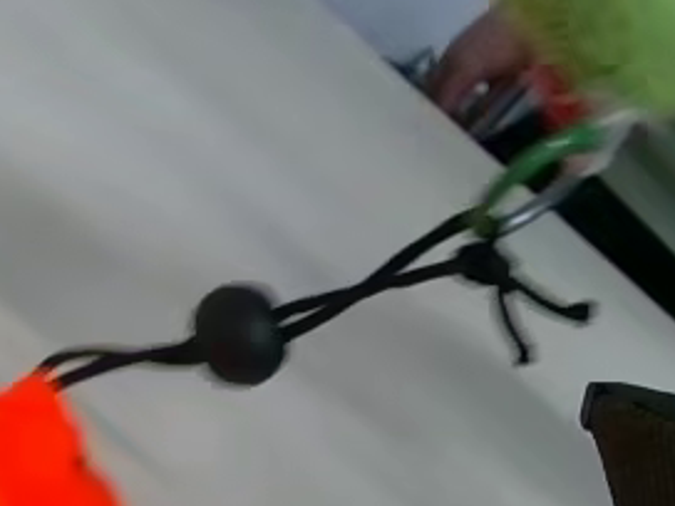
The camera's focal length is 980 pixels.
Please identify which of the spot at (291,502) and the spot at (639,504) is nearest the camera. The spot at (639,504)
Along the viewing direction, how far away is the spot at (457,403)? Approx. 14.1 inches
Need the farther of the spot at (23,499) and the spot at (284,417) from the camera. The spot at (284,417)
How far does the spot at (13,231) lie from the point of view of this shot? Approx. 10.1 inches
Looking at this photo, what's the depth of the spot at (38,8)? Approx. 15.7 inches
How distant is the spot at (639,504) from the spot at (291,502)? Approx. 6.2 inches
